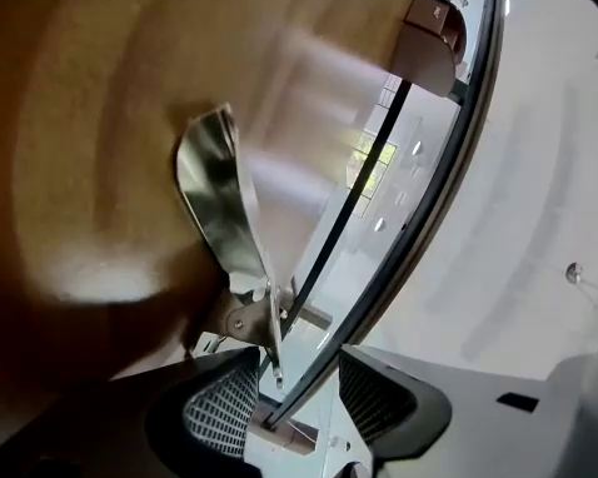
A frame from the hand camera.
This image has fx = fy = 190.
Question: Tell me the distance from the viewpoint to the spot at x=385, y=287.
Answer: 50.5 cm

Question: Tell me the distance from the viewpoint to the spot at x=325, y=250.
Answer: 55.2 cm

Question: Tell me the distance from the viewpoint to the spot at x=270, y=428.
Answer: 76.6 cm

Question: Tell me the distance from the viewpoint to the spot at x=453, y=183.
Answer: 41.5 cm

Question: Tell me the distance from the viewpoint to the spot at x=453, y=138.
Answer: 39.7 cm

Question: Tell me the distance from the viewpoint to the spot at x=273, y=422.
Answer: 75.8 cm

